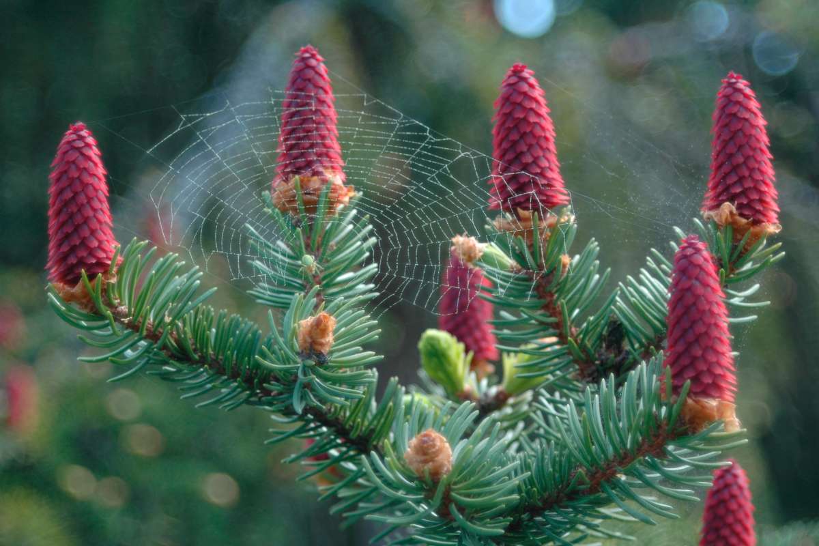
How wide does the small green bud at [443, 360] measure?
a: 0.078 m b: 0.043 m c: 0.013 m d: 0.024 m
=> c
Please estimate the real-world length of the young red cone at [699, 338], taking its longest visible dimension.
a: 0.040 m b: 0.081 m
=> a
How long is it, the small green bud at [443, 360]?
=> 0.020 m.
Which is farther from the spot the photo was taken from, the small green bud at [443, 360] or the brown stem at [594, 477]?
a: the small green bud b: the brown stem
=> a
